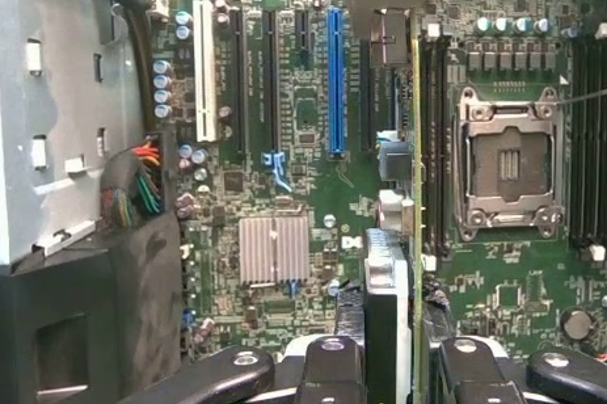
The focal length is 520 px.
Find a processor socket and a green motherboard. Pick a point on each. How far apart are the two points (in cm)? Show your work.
Processor socket: at (510, 148), depth ≈ 34.5 cm
Green motherboard: at (513, 30), depth ≈ 33.9 cm
Difference in the image plane ≈ 7.8 cm
Depth difference = 34.5 − 33.9 = 0.6 cm
Distance = √(difference in the image plane² + depth difference²) = √(7.8² + 0.6²) = 7.8 cm
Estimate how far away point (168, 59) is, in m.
0.32
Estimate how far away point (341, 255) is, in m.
0.34
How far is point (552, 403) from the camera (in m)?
0.09
